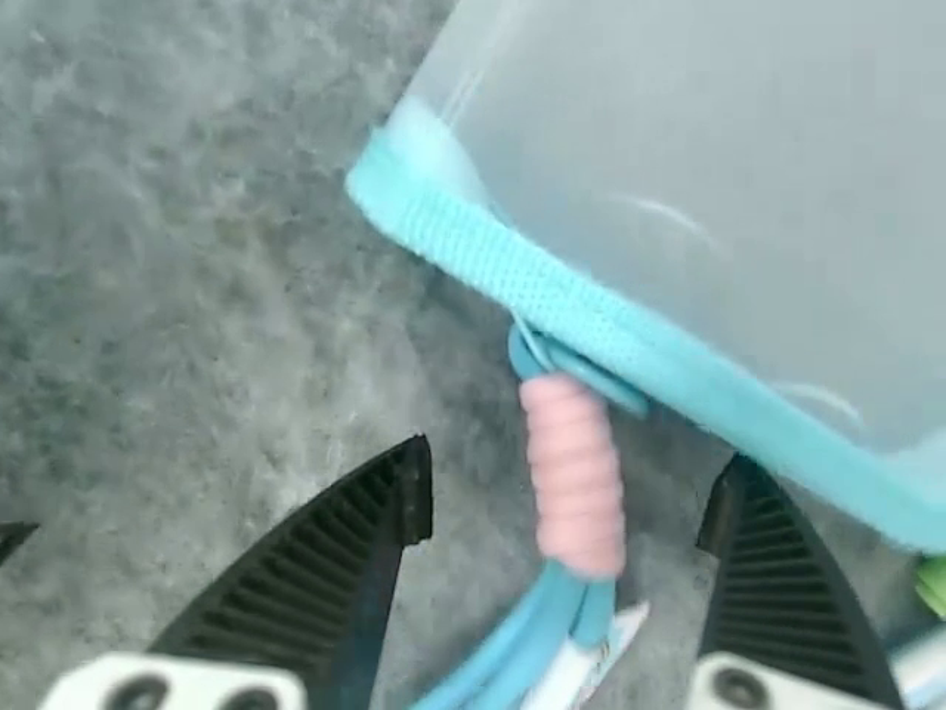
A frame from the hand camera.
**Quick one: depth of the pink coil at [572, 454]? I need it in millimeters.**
120 millimeters

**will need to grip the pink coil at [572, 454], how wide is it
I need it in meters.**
0.016 meters

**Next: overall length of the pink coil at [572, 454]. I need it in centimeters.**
3.8 centimeters

